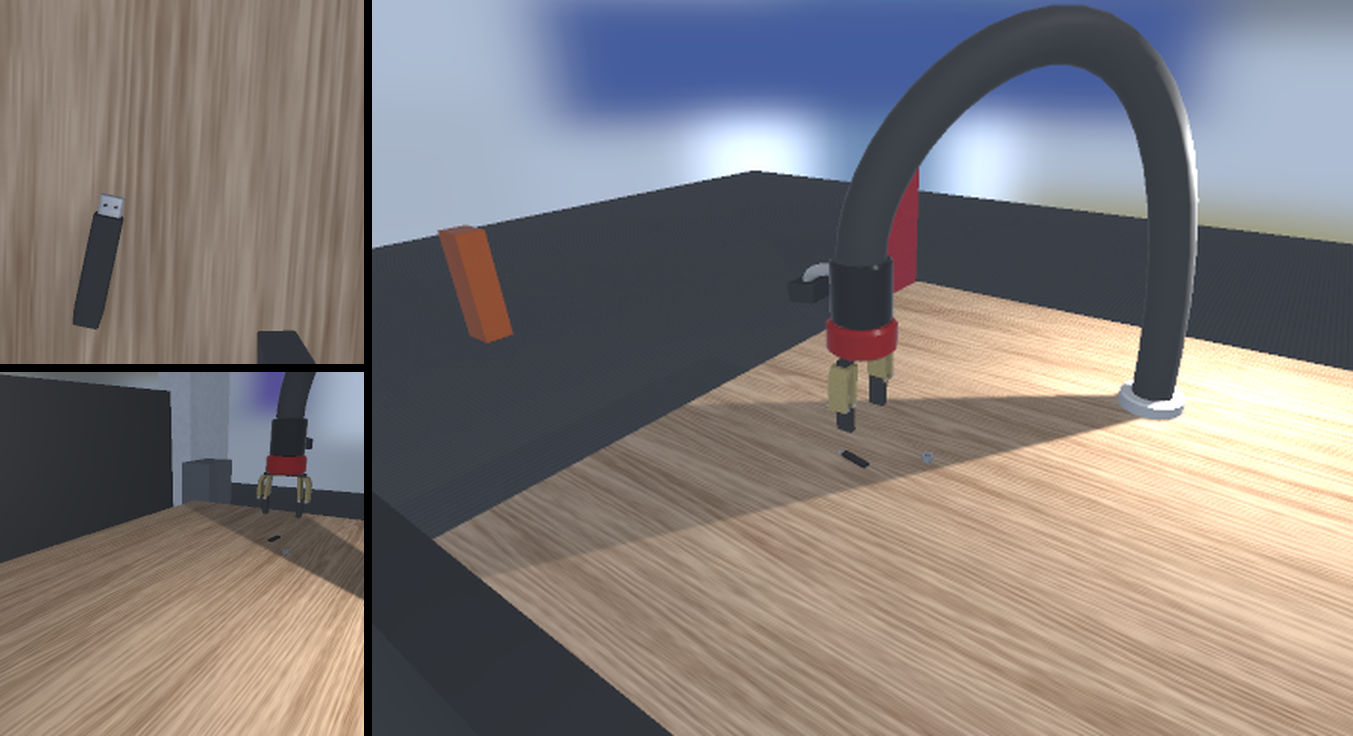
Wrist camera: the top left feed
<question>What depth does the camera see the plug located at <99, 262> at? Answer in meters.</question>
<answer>0.202 m</answer>
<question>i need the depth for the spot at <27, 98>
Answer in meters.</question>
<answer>0.195 m</answer>
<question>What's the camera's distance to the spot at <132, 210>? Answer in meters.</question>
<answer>0.205 m</answer>
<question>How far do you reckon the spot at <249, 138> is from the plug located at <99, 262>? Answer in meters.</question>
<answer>0.067 m</answer>
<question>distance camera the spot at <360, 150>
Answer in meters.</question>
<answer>0.202 m</answer>
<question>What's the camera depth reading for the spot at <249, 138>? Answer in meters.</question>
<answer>0.200 m</answer>
